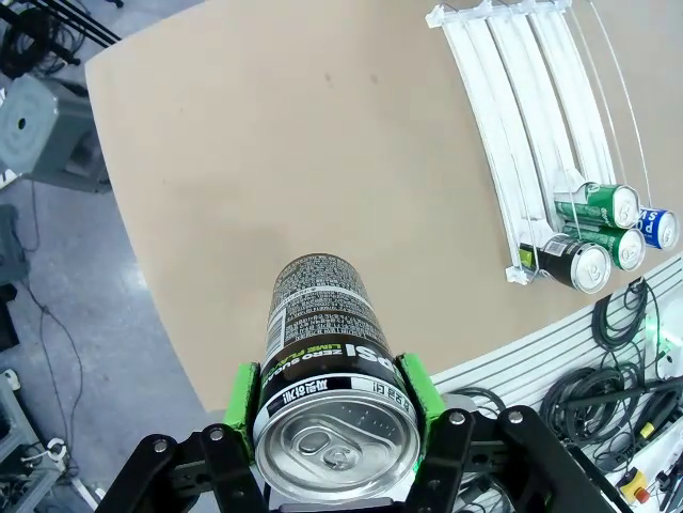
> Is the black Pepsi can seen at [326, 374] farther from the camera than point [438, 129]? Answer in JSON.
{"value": false}
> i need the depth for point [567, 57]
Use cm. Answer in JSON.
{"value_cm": 45.0}
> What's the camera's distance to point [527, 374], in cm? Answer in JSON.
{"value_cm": 70.6}
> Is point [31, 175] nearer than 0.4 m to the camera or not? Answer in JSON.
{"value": false}
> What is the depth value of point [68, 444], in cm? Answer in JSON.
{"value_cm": 145.5}
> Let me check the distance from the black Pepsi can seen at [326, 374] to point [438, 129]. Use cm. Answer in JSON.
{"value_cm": 42.7}
